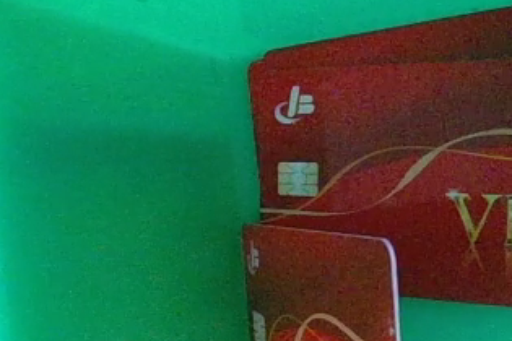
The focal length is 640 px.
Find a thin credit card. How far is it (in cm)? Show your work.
Position in the image: (491, 166)
Edge pixels: (445, 62), (445, 299)
Apparent size = 299 - 62 = 237 px
Physical size: about 5.3 cm
Depth = focal length * physical size / apparent size = 640 * 5.3 / 237 = 14.3 cm
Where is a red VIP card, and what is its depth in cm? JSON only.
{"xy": [322, 288], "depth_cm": 12.9}
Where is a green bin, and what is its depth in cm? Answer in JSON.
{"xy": [104, 8], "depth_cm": 11.1}
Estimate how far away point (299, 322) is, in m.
0.138
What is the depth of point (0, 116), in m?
0.102
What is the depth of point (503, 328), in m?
0.143
